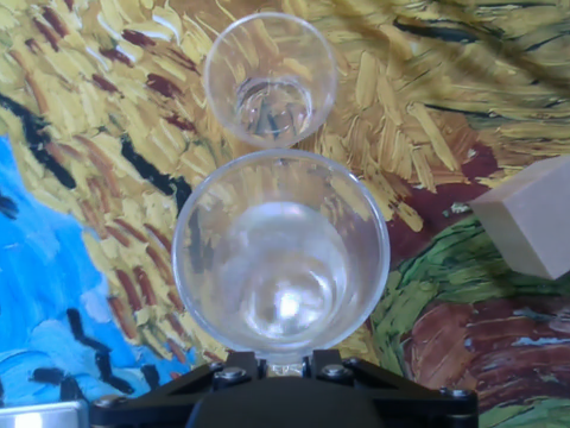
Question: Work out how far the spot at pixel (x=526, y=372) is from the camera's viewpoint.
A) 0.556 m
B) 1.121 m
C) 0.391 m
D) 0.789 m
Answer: C) 0.391 m

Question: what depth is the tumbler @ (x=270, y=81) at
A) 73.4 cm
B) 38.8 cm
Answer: B) 38.8 cm

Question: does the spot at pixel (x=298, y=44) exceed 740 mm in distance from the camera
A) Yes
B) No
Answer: B) No

